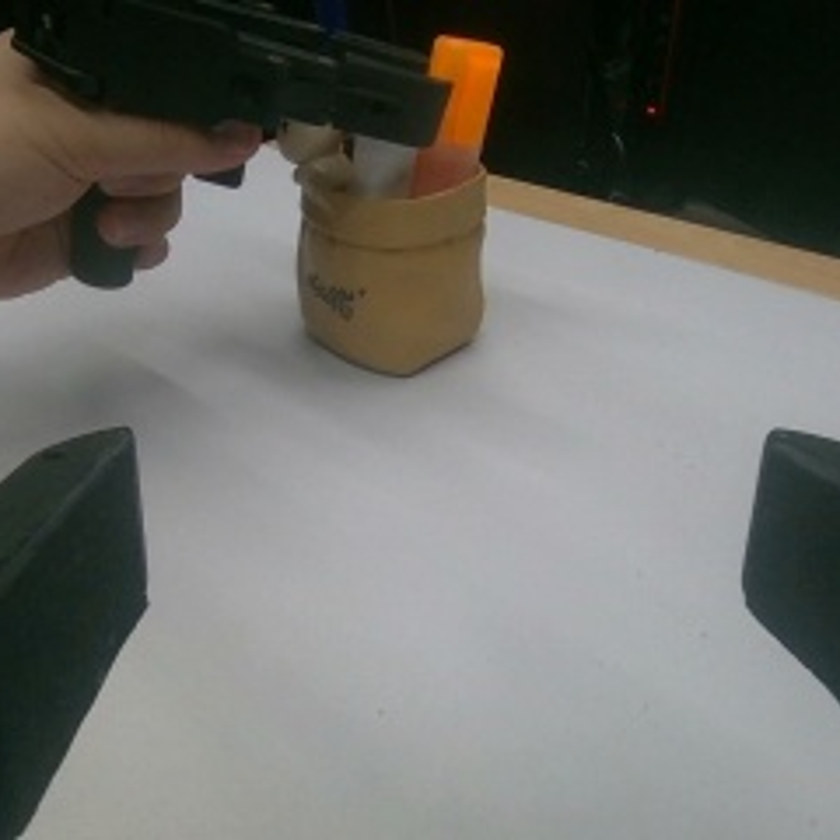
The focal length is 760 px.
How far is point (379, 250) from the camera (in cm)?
29.0
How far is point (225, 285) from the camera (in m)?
0.405
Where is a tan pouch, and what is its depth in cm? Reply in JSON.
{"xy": [390, 250], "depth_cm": 29.0}
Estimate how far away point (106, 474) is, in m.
0.083
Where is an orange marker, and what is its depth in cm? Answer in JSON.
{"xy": [467, 61], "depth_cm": 26.7}
